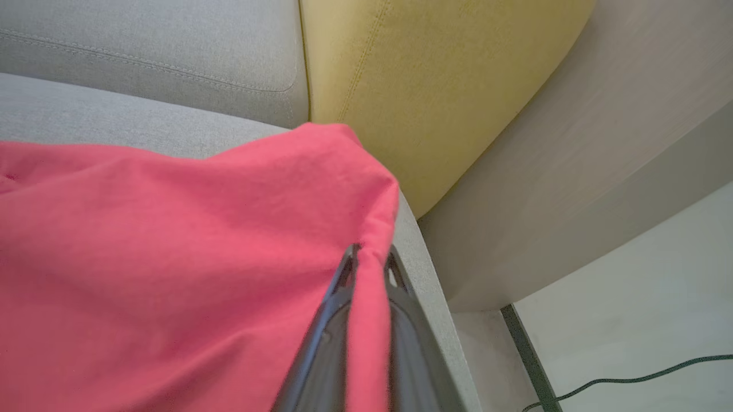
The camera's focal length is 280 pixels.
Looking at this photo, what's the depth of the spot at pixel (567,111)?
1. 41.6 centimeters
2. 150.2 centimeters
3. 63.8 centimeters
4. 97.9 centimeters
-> 1
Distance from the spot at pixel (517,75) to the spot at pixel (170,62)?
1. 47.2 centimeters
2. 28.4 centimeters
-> 1
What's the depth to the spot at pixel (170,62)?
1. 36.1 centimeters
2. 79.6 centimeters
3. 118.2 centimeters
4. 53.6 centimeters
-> 1
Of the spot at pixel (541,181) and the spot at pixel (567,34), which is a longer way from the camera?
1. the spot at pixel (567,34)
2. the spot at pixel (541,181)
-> 2
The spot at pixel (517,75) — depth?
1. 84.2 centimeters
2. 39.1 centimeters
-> 2
